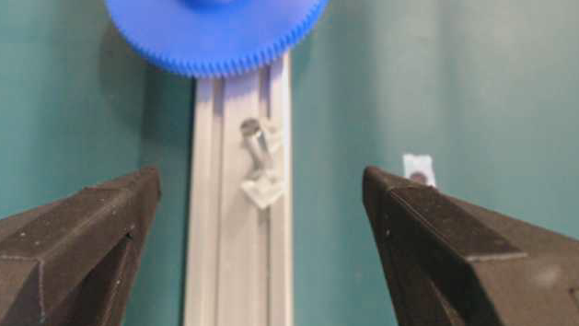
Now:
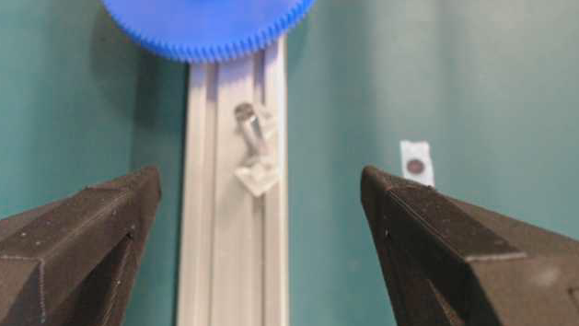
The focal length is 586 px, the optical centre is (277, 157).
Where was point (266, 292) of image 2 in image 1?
[272, 303]
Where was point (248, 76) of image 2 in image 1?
[254, 91]
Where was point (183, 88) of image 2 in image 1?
[190, 103]
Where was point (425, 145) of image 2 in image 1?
[428, 158]
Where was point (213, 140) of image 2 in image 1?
[219, 154]
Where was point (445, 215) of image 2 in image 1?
on the gripper
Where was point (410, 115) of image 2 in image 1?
[412, 129]
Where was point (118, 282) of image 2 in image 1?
on the gripper
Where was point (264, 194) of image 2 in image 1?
[269, 207]
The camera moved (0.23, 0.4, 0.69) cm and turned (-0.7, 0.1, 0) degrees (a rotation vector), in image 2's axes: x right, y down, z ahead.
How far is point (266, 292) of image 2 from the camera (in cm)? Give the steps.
In image 1: (272, 303)
Lens distortion: small
Corrected for the turn = (272, 303) rotated by (0.7, -0.1, 0) degrees = (271, 295)
Shift in x = 271 - 266 = 5 px, too small to triangulate
Depth by eye ≈ 33.3 cm
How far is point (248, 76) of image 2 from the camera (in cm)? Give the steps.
In image 1: (254, 91)
Lens distortion: small
Corrected for the turn = (254, 91) rotated by (0.7, -0.1, 0) degrees = (253, 84)
Shift in y = 84 - 76 = 8 px, too small to triangulate
Depth by eye ≈ 37.6 cm
